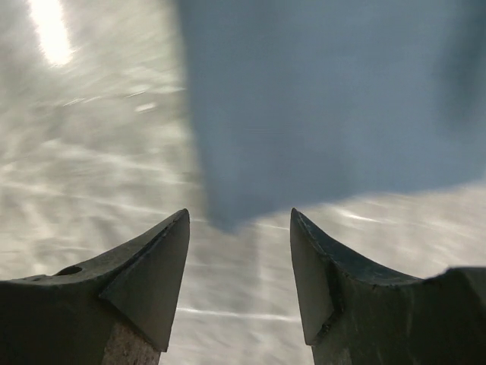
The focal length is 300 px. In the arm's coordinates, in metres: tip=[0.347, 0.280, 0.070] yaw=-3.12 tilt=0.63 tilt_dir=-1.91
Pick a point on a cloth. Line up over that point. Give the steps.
Cloth: at (332, 100)
Spot straight below the gripper: (220, 183)
Gap right in the image ≈ 0.080 m
Gap up in the image ≈ 0.054 m
Image right, in the arm's axes = (cos(yaw), sin(yaw)) = (cos(-3.12), sin(-3.12)) = (-1.000, -0.022)
Image up, in the arm's axes = (-sin(yaw), cos(yaw)) = (0.022, -1.000)
Move = gap right · image right + gap up · image up = 0.080 · (-1.000, -0.022) + 0.054 · (0.022, -1.000) = (-0.079, -0.056) m
New position = tip + move = (0.347, 0.280) + (-0.079, -0.056) = (0.268, 0.224) m
Length of the move = √((-0.079)² + (-0.056)²) = 0.097 m
Lined up already (within 0.02 m)? 0.097 ≥ 0.02, so no
